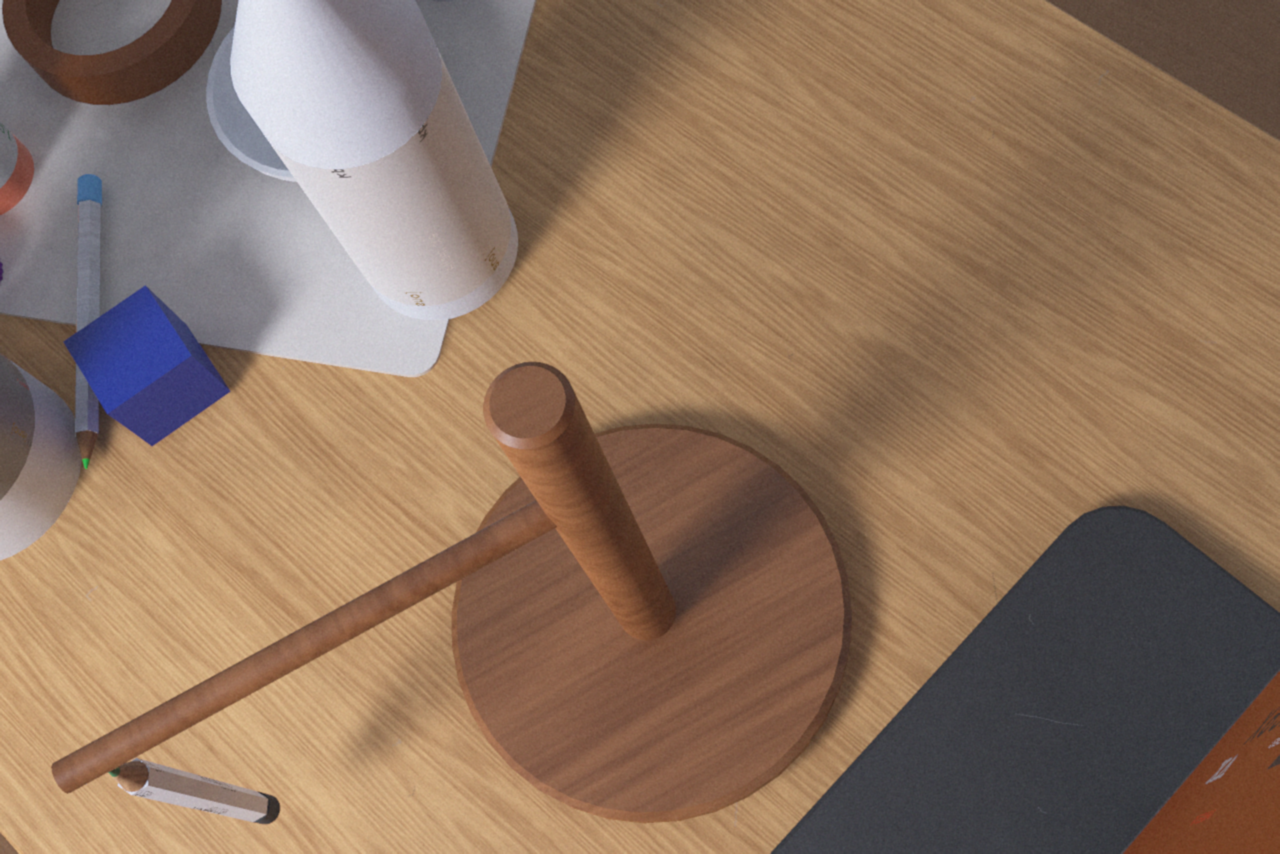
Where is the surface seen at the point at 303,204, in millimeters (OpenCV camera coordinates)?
(-154, -102, 663)

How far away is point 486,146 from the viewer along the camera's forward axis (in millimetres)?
661

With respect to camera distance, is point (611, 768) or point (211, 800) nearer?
point (211, 800)

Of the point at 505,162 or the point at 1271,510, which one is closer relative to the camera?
the point at 1271,510

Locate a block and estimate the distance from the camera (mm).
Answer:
(146, 366), 598 mm

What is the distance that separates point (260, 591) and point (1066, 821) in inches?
13.01

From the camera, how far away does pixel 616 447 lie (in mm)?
591

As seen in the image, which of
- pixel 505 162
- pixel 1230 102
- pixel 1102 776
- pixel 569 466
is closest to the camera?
pixel 569 466

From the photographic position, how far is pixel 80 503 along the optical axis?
62.9 cm

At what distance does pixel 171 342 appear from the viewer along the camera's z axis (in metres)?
0.600

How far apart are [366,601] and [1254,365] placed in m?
0.373

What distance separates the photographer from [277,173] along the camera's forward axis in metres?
0.630

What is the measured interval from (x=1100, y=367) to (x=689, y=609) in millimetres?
195

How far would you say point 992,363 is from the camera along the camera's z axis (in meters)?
0.597

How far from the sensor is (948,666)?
1.796ft

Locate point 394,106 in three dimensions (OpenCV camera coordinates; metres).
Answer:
(-0.083, -0.109, 0.493)

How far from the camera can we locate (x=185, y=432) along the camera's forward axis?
63.4 centimetres

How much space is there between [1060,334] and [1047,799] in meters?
0.188
